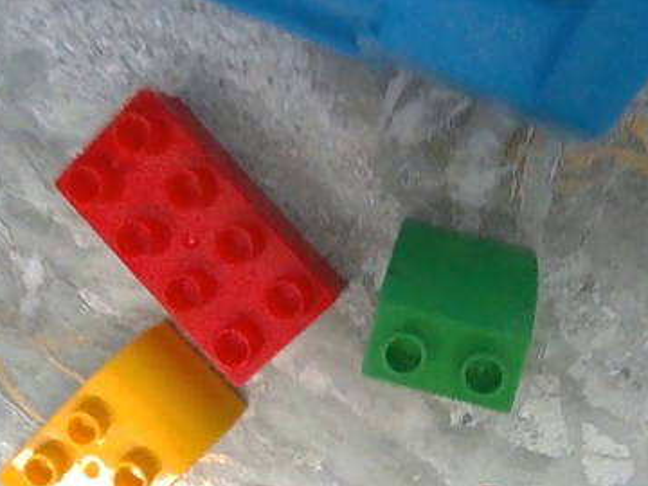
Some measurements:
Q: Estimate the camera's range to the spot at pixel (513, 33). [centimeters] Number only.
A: 10.8
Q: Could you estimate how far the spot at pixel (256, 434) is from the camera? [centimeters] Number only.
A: 17.9
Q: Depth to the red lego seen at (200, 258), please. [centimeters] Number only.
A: 15.8
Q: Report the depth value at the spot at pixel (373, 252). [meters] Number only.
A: 0.170
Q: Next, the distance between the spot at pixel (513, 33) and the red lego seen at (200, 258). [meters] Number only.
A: 0.084
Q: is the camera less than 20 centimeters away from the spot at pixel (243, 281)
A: yes
